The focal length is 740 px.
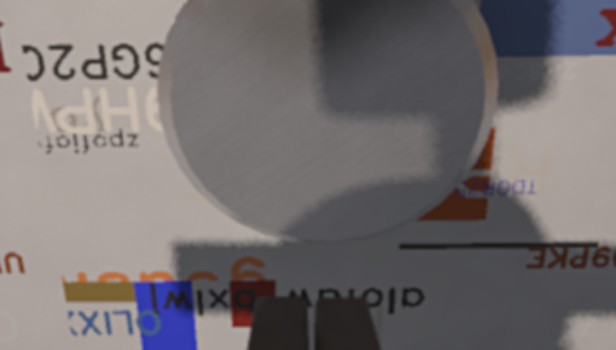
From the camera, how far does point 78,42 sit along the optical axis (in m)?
0.208

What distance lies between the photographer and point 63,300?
0.251 m

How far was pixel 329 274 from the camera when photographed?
0.812 ft

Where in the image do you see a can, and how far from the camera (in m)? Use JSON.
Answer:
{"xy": [326, 78], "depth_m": 0.178}

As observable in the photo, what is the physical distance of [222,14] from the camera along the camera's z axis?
0.556 feet

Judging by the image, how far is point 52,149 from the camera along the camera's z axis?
22.4 cm
